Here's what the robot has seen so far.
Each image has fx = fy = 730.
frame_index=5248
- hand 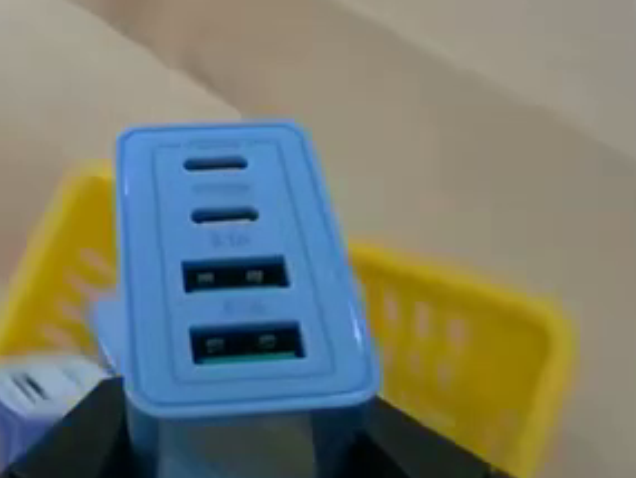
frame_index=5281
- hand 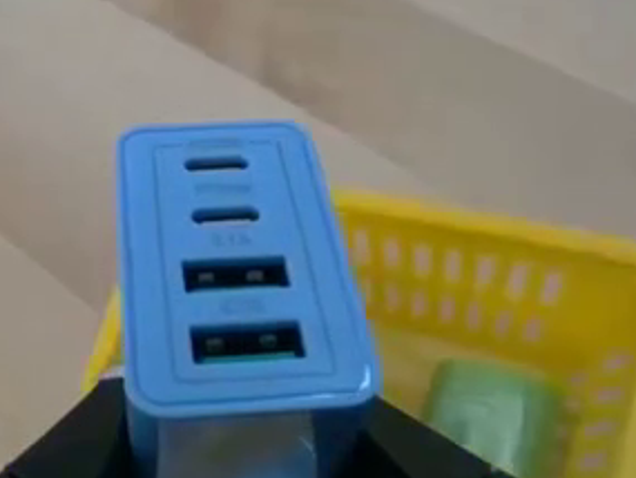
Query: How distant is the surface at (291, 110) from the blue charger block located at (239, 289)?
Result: About 16.4 cm, straight-line.
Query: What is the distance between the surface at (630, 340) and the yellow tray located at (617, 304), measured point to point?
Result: 0.8 cm or so.
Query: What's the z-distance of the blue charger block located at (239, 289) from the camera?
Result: Somewhere near 8.4 cm.
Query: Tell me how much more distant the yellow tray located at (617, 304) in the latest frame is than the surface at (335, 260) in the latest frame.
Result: Just about 8.1 cm.
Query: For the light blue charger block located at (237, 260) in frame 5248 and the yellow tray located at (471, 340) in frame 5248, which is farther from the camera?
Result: Probably the yellow tray.
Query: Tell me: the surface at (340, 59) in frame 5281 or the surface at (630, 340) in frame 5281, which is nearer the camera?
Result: The surface at (630, 340) in frame 5281 is nearer.
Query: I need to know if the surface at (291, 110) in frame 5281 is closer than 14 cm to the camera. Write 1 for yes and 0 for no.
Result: 0
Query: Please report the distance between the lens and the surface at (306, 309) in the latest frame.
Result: The depth is 8.4 cm.
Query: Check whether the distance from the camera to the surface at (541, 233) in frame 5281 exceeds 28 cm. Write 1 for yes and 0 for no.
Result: 0
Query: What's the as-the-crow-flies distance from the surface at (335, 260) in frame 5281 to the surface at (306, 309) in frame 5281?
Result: It comes to 0.8 cm.
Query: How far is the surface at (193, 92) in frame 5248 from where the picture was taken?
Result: It's roughly 23.6 cm from the lens.
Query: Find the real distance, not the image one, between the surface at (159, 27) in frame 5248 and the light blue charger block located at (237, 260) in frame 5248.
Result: Around 18.2 cm.
